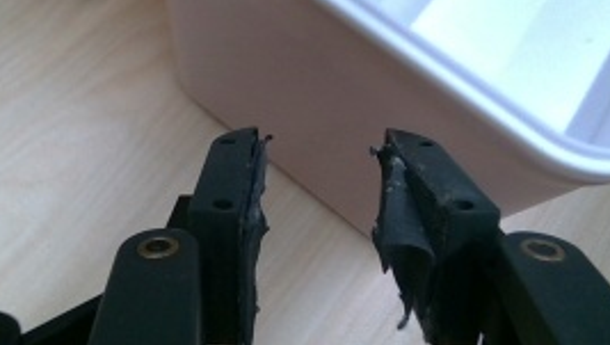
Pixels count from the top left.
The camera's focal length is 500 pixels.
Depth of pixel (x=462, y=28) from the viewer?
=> ~150 millimetres
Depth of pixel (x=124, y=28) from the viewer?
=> ~245 millimetres
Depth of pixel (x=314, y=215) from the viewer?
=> ~233 millimetres
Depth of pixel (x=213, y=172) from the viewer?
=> ~88 millimetres
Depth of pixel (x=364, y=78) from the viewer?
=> ~134 millimetres
